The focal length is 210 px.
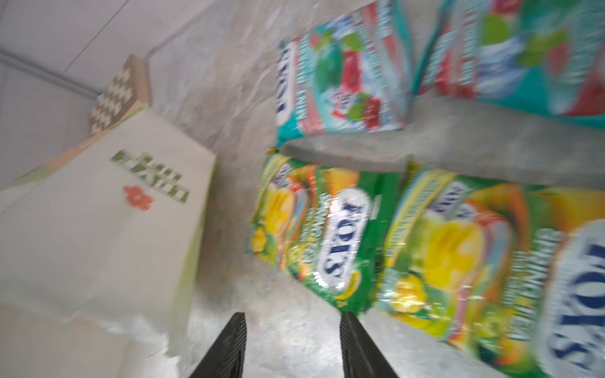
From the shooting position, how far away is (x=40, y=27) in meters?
0.473

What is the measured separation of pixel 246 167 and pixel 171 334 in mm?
212

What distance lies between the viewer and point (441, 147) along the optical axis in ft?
0.637

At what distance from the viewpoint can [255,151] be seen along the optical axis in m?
0.307

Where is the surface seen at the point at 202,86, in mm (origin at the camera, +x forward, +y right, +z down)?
(385, -162, -199)

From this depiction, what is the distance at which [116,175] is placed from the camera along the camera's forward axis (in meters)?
0.193

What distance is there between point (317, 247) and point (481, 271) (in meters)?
0.130

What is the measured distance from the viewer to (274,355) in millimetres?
262

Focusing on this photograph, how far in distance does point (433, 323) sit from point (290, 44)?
30.0 centimetres

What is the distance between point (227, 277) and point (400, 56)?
1.078 feet

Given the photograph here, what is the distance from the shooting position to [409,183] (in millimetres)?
182

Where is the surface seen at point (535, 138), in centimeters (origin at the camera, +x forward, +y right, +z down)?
(16.5, 18.9, -4.8)

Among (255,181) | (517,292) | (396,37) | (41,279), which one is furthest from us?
(255,181)

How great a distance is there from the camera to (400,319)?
0.584ft

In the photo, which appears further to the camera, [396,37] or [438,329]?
[396,37]

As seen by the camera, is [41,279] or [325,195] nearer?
[41,279]

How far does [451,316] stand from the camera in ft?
0.513

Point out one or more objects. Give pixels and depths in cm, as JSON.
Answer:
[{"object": "green-yellow packets", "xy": [314, 229], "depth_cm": 22.4}]
